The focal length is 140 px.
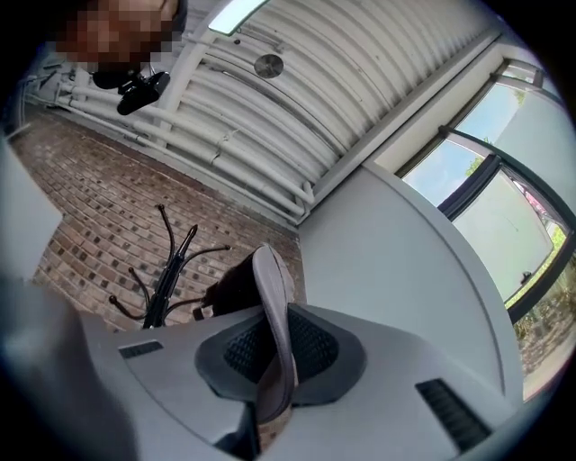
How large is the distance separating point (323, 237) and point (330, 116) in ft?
4.287

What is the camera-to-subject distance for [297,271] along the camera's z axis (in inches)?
51.36

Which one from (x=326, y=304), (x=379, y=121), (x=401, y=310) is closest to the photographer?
(x=401, y=310)

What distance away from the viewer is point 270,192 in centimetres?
127.2

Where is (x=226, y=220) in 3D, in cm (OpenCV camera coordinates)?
(-52.4, -12.2, 112.0)

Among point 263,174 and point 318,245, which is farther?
point 318,245

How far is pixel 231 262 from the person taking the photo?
0.917 metres

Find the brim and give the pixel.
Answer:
[272,298]

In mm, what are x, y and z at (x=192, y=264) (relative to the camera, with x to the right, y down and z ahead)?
(-573, 182, 720)

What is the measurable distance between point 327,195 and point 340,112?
0.977 m

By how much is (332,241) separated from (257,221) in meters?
0.780

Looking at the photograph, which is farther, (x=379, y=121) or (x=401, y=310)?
(x=379, y=121)

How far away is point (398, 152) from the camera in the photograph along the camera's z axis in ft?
3.768

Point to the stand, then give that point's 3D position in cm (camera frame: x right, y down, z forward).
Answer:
(166, 271), at (-39.5, 12.3, 35.5)

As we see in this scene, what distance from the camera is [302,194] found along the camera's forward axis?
130.3 centimetres

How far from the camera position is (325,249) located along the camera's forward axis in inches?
50.41

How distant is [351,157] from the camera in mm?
1314

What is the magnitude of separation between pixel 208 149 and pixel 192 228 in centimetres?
92.9

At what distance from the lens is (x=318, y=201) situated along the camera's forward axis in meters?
1.610
